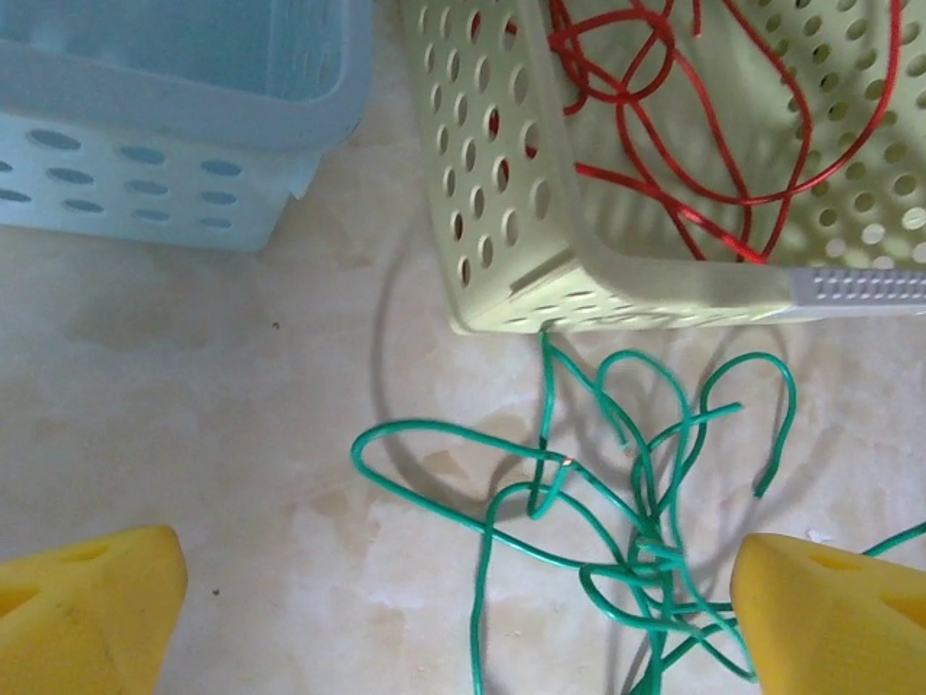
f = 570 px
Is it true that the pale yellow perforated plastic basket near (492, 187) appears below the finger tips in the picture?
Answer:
No.
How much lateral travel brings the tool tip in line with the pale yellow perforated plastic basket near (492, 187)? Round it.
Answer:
The lateral move that lines the hand up with the pale yellow perforated plastic basket near (492, 187) is 1 centimeter to the right.
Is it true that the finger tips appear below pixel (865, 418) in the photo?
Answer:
Yes.
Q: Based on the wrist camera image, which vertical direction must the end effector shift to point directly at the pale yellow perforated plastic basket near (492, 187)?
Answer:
For the fingers to point right at the pale yellow perforated plastic basket near (492, 187), the wrist-cam view says move up.
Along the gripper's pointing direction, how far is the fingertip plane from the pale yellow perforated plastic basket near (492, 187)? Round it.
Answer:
The axial distance from the jaws to the pale yellow perforated plastic basket near (492, 187) is 9 centimeters.
